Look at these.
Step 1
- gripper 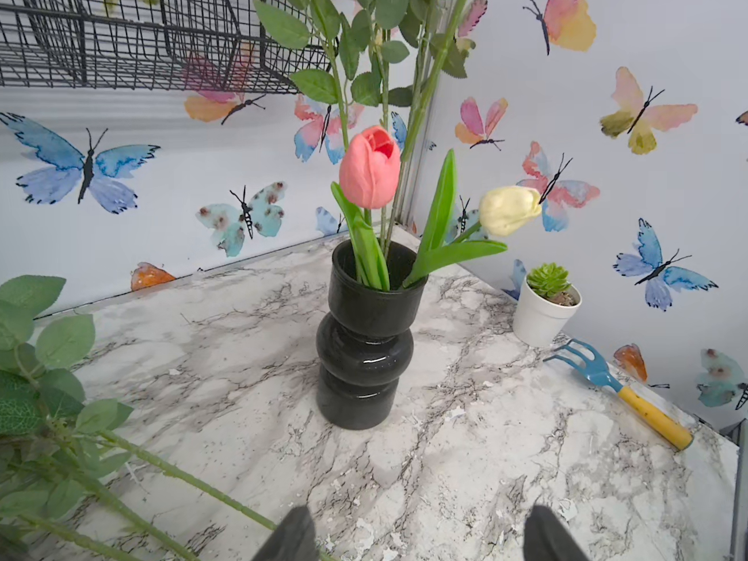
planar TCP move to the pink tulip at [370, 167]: 2.3 centimetres to the left, then 5.4 centimetres up
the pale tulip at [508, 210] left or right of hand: Right
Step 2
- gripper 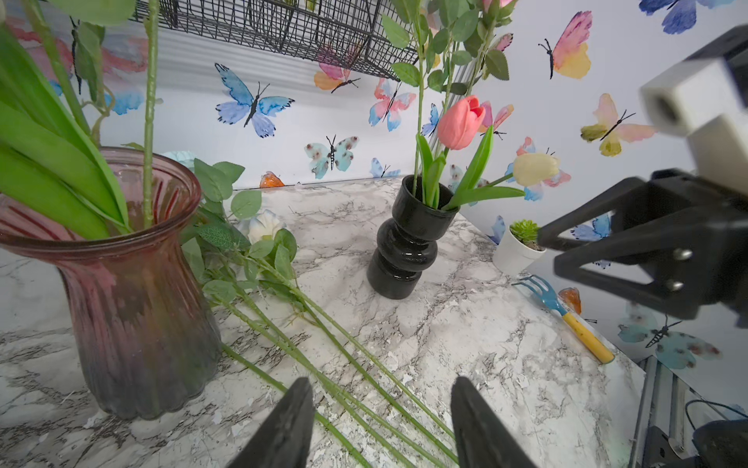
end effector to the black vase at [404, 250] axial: 28.8 centimetres
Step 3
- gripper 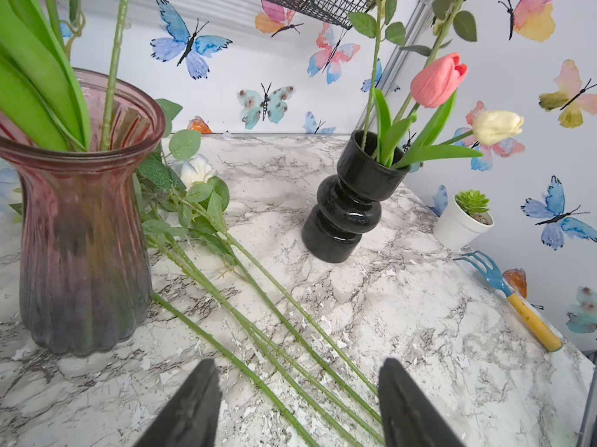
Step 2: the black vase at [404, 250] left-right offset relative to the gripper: 4.2 centimetres to the right
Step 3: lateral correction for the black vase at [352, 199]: 8.3 centimetres to the right
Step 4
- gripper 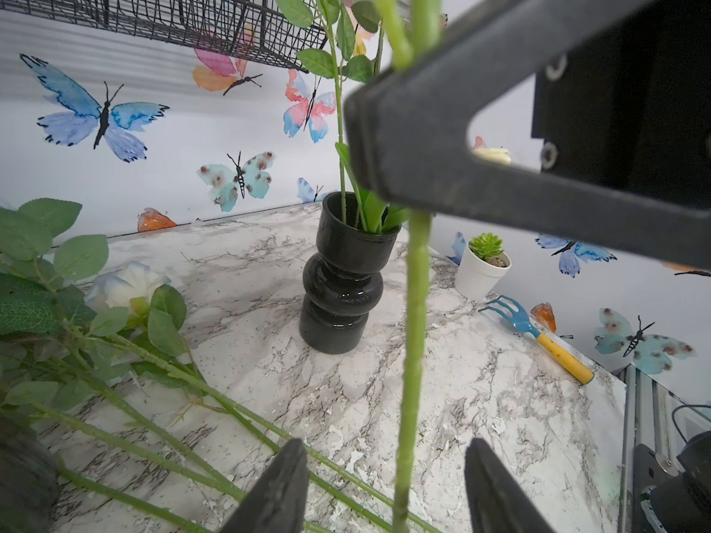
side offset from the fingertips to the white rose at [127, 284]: 27.4 centimetres to the left
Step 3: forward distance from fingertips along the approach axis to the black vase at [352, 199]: 31.2 centimetres
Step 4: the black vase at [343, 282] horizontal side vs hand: Left
